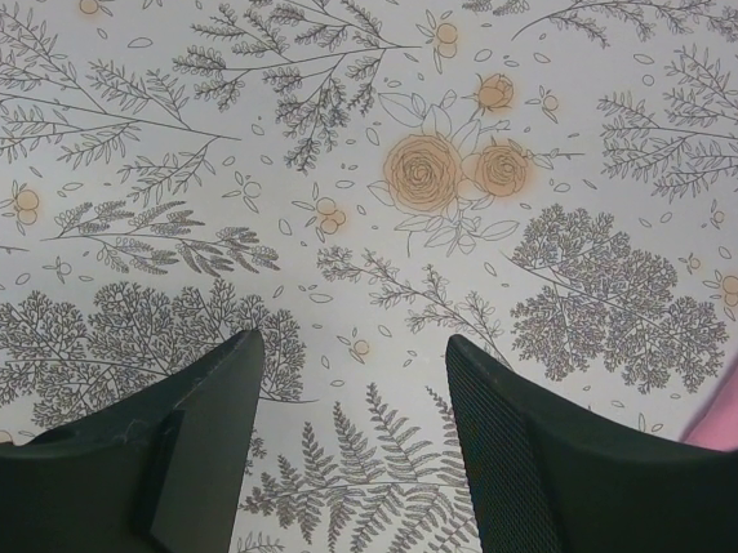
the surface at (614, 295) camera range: 10.5 inches.
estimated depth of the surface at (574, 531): 2.4 inches.
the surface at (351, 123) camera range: 9.9 inches.
